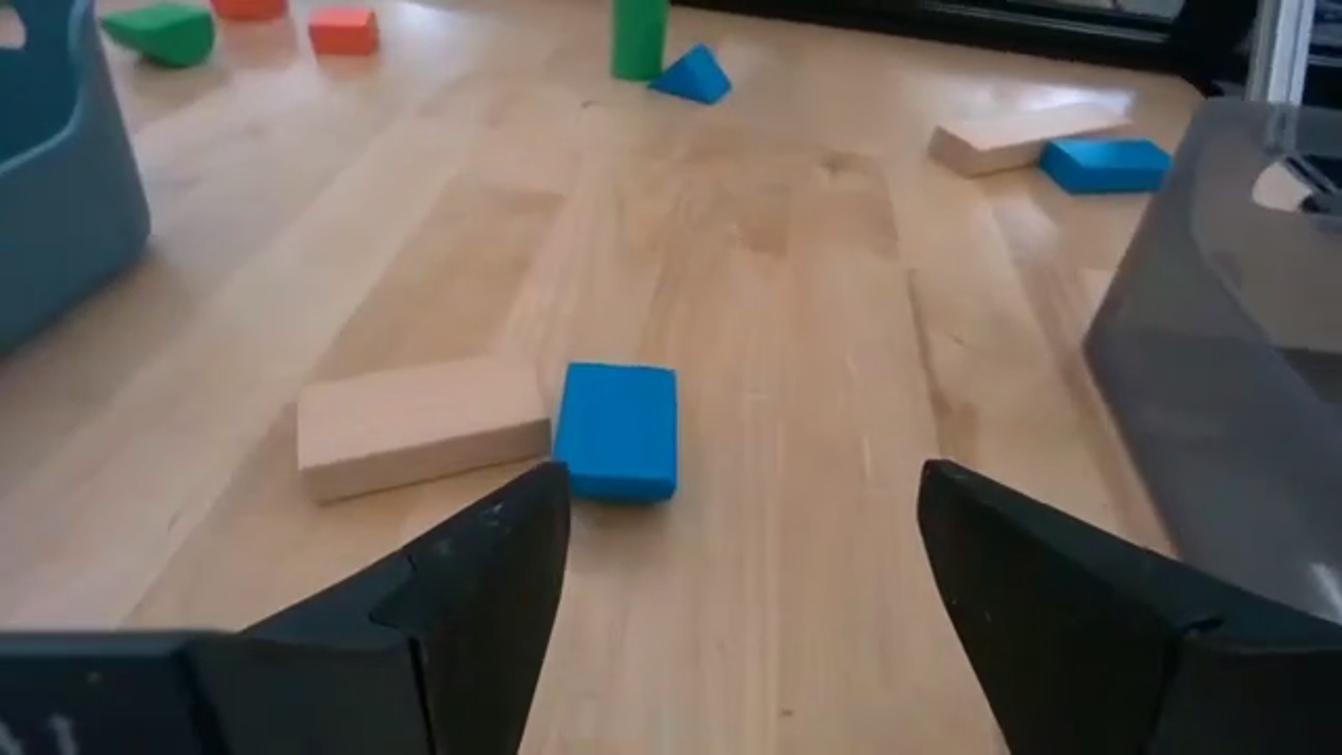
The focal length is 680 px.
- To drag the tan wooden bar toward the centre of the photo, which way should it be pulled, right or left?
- right
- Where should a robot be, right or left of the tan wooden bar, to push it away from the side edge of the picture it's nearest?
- left
